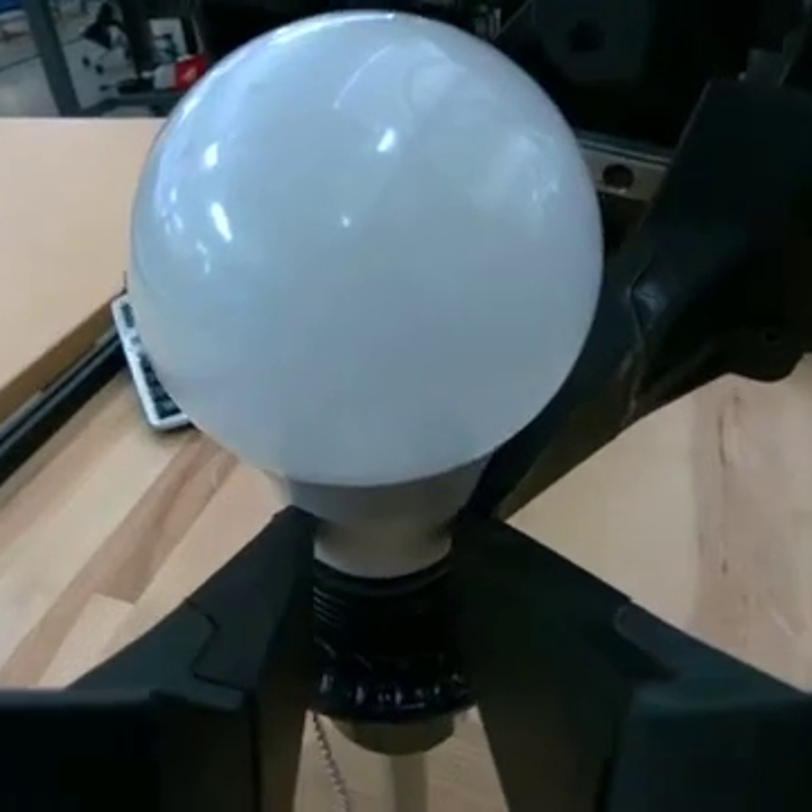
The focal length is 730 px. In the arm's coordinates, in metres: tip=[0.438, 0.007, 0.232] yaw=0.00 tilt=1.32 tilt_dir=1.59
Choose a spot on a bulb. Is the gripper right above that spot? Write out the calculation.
Bulb: at (368, 249)
Where the gripper would land: (387, 538)
Gap right in the picture ≈ -0.001 m
Gap up in the picture ≈ -0.011 m (as if seen from straight overhead; perspective puts the point's pixel above the landing spot)
Picture right, in the arm's axes = (cos(yaw), sin(yaw)) = (cos(0.00), sin(0.00)) = (1.000, 0.000)
Picture up, in the arm's axes = (-sin(yaw), cos(yaw)) = (0.000, 1.000)
Move = gap right × picture right + gap up × picture up = -0.001 × (1.000, 0.000) + (-0.011) × (0.000, 1.000) = (-0.001, -0.011) m
New position = tip + move = (0.438, 0.007) + (-0.001, -0.011) = (0.437, -0.004) m
Length of the move = √((-0.001)² + (-0.011)²) = 0.011 m
Lined up (within 0.02 m)? 0.011 < 0.02, so yes
